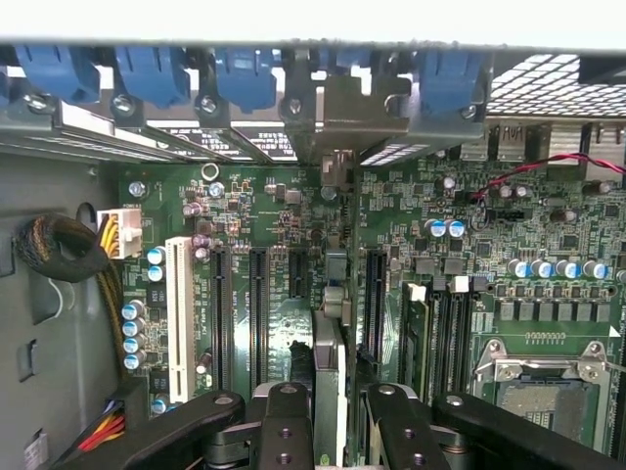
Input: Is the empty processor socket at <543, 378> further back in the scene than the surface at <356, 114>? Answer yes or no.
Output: yes
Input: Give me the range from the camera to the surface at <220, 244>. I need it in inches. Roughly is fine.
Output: 8
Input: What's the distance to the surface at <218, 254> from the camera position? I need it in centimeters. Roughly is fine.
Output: 20
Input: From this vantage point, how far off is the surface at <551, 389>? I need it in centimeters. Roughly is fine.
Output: 21
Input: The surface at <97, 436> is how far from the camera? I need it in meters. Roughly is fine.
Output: 0.18
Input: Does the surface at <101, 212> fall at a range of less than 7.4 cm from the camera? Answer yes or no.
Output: no
